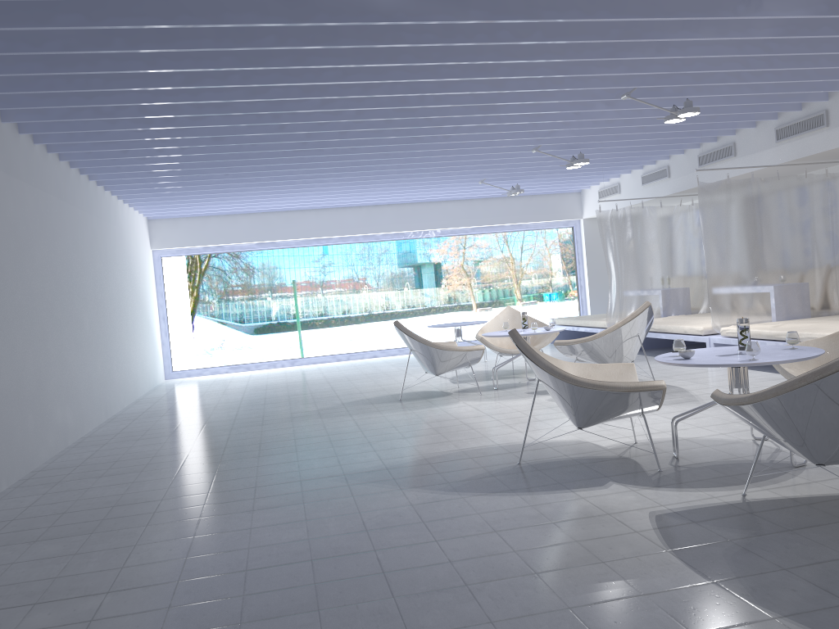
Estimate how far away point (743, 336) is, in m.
3.784
